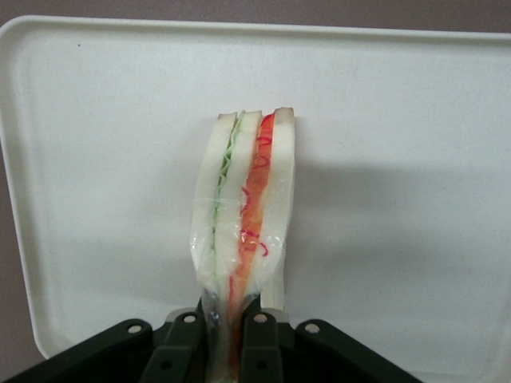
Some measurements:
Q1. Range to the sandwich located at x=245, y=209? Use inches. Digits only.
A1. 5.9

Q2. Could you tell me how far apart the cream tray located at x=95, y=159 and the sandwich located at x=245, y=209 really are? Use inches. Digits only.
A2. 5.1

Q3. Distance of pixel x=489, y=169 relative to pixel x=220, y=83? Use inches. Digits only.
A3. 7.3

Q4. Please tell me the depth of the cream tray located at x=95, y=159 as seen from the camera. Use inches. Digits only.
A4. 8.5

Q5. Pixel x=250, y=199 closer than 12in to the lens? Return a boolean.
A5. true

